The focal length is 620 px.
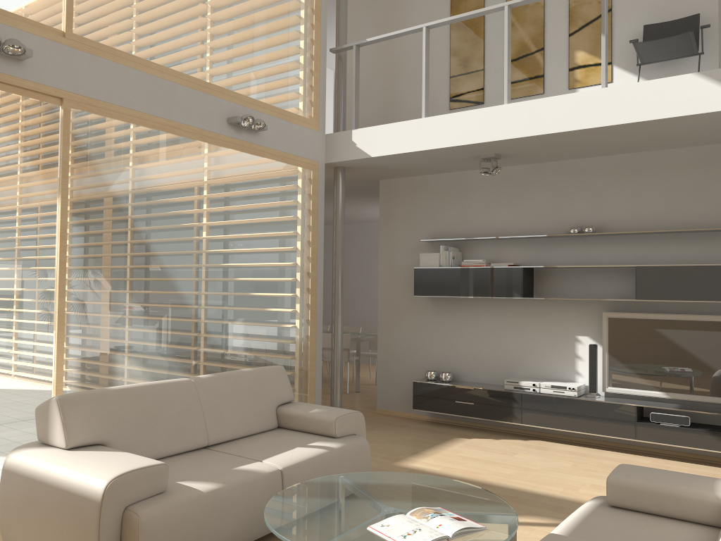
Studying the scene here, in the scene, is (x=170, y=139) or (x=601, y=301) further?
(x=601, y=301)

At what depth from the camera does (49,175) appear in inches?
159

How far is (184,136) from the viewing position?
4.91 meters

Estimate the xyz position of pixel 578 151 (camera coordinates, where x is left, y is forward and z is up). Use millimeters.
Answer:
(-1990, 5703, 1084)

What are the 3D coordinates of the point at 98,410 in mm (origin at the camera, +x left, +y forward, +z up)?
(1414, 3367, -754)

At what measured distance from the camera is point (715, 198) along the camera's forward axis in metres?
5.33

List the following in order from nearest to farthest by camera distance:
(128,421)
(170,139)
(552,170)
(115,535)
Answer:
(115,535), (128,421), (170,139), (552,170)

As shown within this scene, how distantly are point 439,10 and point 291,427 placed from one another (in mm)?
4933

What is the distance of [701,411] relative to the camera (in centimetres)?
511

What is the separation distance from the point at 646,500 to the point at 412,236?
4516 mm

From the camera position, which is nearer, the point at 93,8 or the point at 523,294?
the point at 93,8

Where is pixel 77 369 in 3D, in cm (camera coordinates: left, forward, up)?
(189, 416, -66)

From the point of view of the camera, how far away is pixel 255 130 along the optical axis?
5.46 metres

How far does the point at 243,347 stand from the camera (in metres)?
5.42

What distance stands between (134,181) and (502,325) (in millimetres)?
3803

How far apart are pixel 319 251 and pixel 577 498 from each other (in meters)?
3.27

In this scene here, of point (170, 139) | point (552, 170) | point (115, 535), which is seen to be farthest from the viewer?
point (552, 170)

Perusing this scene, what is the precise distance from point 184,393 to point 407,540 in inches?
72.4

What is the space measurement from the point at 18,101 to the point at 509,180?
4.44 metres

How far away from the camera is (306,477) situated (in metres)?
3.66

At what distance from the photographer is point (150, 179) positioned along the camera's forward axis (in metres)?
4.65

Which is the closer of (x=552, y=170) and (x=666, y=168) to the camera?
(x=666, y=168)

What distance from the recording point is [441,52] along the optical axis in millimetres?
6892
